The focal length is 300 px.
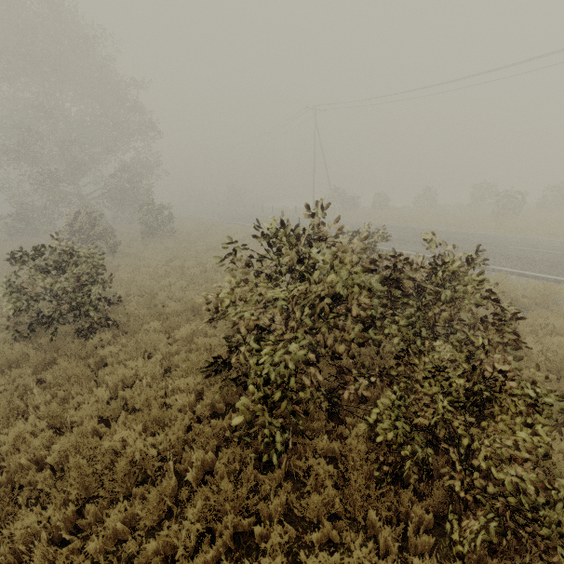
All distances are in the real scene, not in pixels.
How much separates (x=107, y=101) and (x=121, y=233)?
11.6m

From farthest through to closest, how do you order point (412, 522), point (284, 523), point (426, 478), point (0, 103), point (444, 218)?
point (0, 103) > point (444, 218) > point (426, 478) > point (284, 523) > point (412, 522)

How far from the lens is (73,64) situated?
23.8 m

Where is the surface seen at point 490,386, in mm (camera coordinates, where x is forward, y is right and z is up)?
(3721, 2618, -1306)

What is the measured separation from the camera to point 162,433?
4927 mm

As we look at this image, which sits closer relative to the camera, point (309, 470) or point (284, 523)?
point (284, 523)

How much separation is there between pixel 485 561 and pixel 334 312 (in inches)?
129

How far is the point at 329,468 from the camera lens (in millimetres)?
4077

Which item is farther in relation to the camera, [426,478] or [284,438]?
[426,478]

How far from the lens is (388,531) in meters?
3.51

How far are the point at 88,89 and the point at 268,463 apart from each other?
33.8 metres

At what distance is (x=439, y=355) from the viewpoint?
378cm

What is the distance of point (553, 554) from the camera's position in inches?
116

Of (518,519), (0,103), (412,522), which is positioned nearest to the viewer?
(518,519)

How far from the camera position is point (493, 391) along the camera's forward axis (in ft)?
11.4

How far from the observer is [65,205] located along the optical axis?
23.7 m

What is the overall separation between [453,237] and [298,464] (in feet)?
56.5

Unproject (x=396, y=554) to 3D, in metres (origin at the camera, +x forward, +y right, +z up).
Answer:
(3.44, 1.31, -3.13)

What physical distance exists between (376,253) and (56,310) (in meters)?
9.49

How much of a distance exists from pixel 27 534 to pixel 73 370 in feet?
10.8

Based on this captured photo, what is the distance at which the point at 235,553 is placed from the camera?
11.9 ft

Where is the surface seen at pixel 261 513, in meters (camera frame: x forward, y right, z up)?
(3.81, -0.25, -2.94)

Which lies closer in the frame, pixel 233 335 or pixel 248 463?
pixel 248 463
